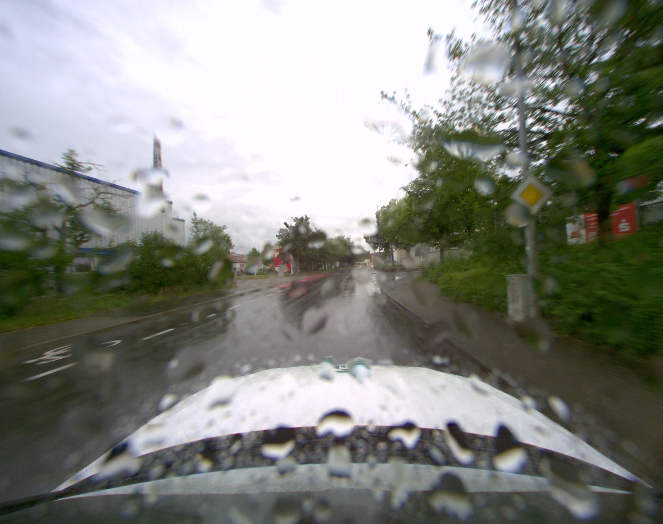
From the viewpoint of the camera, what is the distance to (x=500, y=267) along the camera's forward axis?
24.1 feet

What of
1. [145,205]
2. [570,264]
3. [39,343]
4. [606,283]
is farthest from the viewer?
[145,205]

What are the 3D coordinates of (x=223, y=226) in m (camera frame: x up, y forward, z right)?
(3.71, 28.77, -11.33)

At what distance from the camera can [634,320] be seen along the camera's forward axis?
339 cm

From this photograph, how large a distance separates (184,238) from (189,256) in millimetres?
11113

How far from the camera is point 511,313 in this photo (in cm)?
572

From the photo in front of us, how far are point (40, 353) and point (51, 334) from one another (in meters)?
1.24

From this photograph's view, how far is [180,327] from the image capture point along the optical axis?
13705mm

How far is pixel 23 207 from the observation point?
10779 mm

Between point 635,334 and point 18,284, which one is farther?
point 18,284

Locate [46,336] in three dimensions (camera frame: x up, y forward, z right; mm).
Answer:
(-1598, 6076, -6203)

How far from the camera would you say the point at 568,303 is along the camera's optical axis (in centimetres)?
423

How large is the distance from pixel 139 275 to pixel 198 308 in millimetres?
3950

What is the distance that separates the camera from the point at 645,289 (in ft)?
10.6

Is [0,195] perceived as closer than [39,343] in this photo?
No

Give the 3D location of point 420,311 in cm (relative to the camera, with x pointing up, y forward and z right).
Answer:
(-142, 756, 257)

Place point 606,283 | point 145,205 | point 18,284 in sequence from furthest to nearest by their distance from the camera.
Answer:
point 145,205
point 18,284
point 606,283

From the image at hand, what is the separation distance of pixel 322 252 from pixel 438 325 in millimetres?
40605

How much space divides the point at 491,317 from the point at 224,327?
15.1 meters

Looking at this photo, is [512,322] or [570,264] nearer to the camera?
[570,264]

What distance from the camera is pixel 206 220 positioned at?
29.2m

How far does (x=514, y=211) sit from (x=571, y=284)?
13.8m

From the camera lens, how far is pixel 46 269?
8170mm
